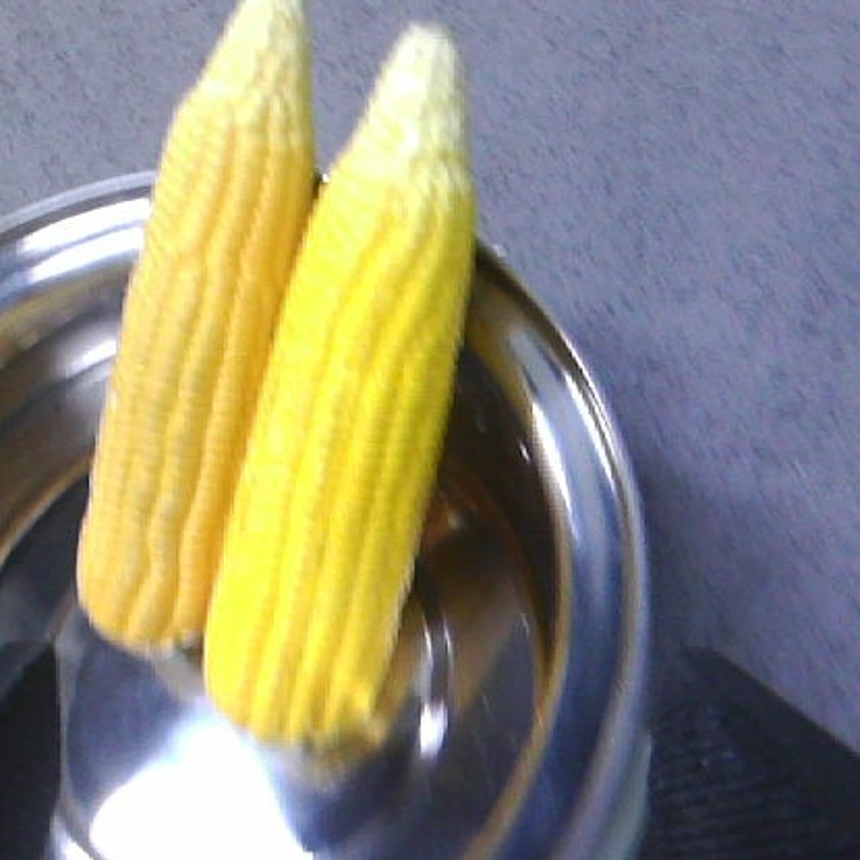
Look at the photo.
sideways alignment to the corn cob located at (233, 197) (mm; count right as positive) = -30
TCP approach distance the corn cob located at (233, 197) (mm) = 158
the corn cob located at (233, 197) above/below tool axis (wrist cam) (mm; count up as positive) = 41
